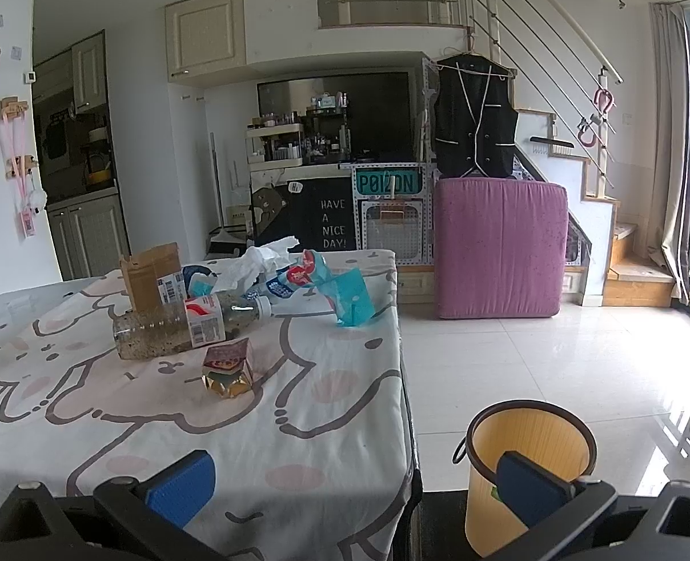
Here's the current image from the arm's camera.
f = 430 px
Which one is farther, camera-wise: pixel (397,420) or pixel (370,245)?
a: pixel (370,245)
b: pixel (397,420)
a
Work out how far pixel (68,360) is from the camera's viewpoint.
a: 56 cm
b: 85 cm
a
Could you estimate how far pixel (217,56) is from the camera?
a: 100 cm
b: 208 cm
b
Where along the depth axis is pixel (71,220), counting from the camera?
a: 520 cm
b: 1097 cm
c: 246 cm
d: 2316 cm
c
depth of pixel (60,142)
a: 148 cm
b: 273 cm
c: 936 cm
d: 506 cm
b
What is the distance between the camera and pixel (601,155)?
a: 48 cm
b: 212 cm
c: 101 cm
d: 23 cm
b
